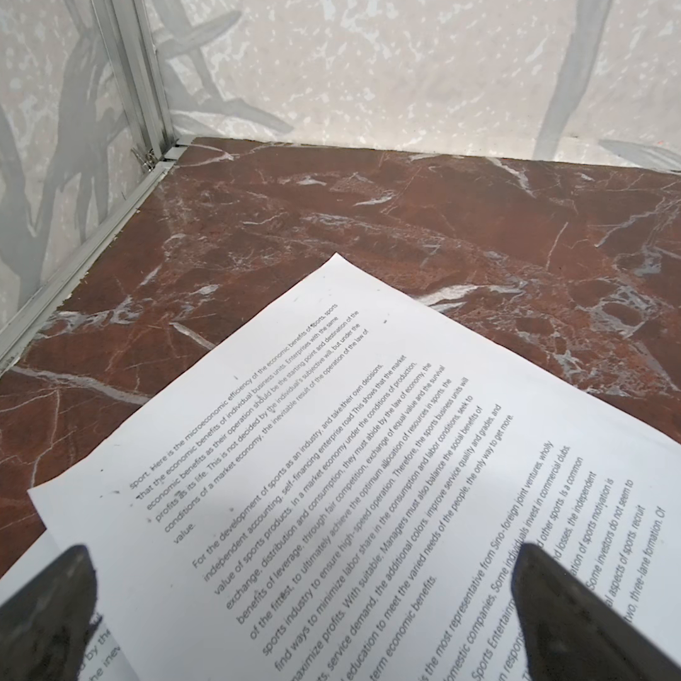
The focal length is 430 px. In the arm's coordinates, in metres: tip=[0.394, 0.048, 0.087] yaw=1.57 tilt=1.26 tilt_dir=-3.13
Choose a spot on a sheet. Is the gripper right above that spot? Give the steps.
Sheet: at (302, 513)
Where the gripper would land: (308, 652)
Gap right in the image ≈ -0.001 m
Gap up in the image ≈ 0.045 m
Image right, in the arm's axes = (cos(yaw), sin(yaw)) = (cos(1.57), sin(1.57)) = (0.001, 1.000)
Image up, in the arm's axes = (-sin(yaw), cos(yaw)) = (-1.000, 0.001)
Move = gap right * image right + gap up * image up = -0.001 * (0.001, 1.000) + 0.045 * (-1.000, 0.001) = (-0.045, -0.001) m
Goal = tip + move = (0.394, 0.048) + (-0.045, -0.001) = (0.349, 0.047) m
Length of the move = sqrt((-0.045)^2 + (-0.001)^2) = 0.045 m
Lined up (within 0.02 m)? 0.045 >= 0.02, so no
